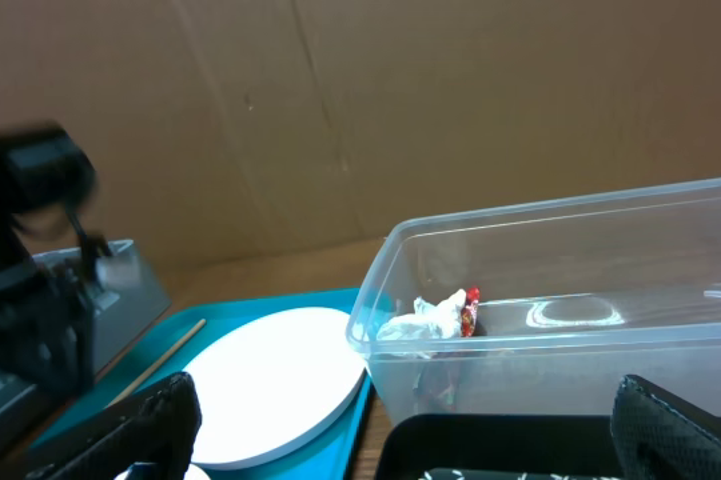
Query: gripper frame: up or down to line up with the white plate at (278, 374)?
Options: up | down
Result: down
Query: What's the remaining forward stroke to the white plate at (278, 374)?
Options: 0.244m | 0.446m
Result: 0.244m
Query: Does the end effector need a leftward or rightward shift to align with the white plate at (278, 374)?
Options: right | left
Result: left
